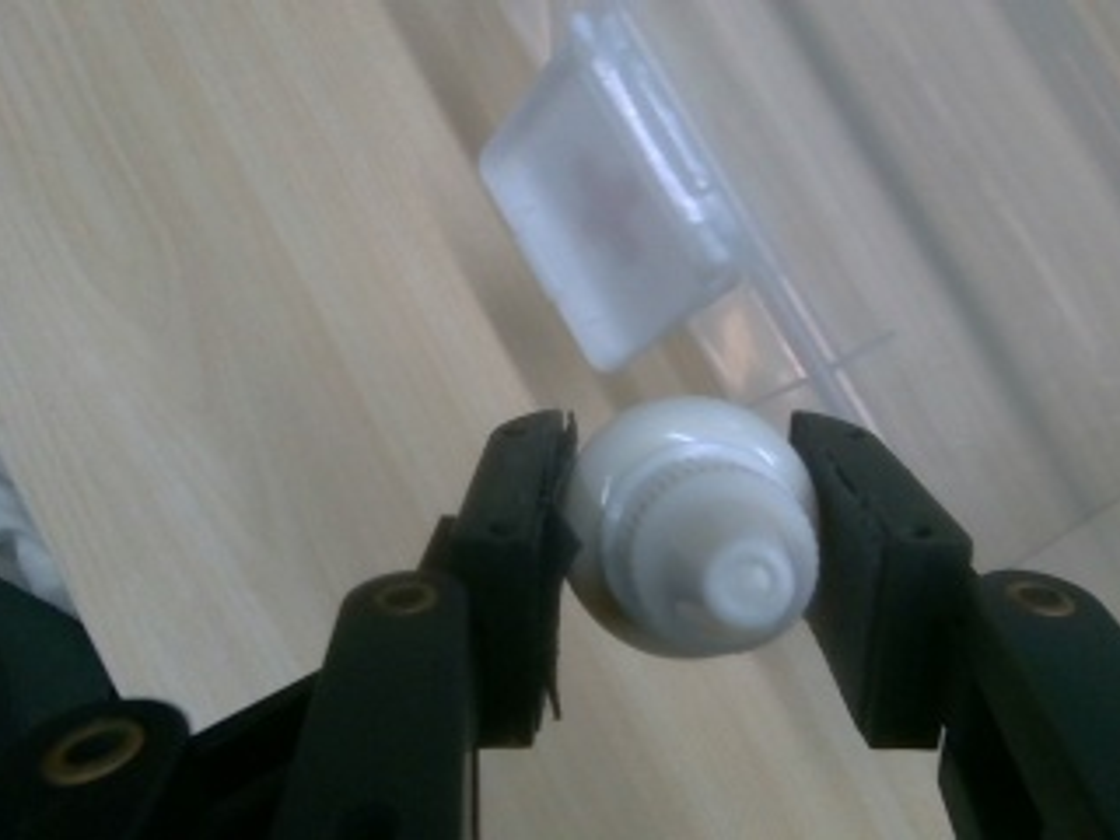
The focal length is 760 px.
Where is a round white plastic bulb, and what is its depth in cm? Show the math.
Position in the image: (691, 502)
Edge pixels: (682, 399), (699, 654)
Size in pixels = √((699 − 682)² + (654 − 399)²) = 256 px
True size ≈ 2.9 cm
Distance = focal length × true size / size in pixels = 760 × 2.9 / 256 = 8.6 cm
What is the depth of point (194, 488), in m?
0.241
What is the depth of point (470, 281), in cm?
25.2
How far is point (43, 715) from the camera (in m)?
0.292
